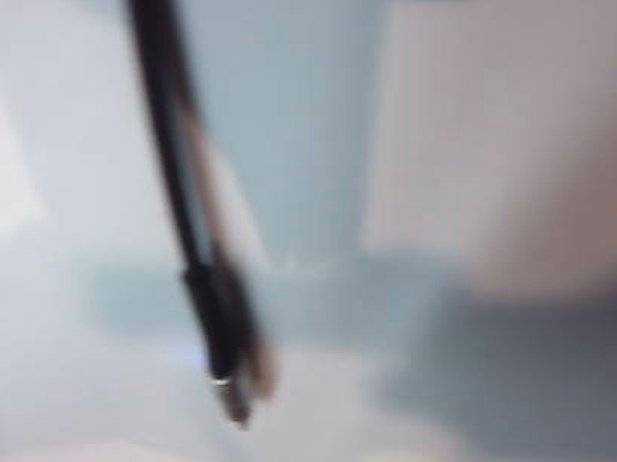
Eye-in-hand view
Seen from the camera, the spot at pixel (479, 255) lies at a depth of 11.1 cm.
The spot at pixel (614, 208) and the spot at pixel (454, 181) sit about 2.3 cm from each other.
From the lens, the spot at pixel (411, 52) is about 8.7 cm away.
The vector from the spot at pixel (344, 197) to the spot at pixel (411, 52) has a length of 2.7 cm.
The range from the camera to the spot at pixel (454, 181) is 10.0 cm.
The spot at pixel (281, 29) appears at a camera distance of 8.7 cm.
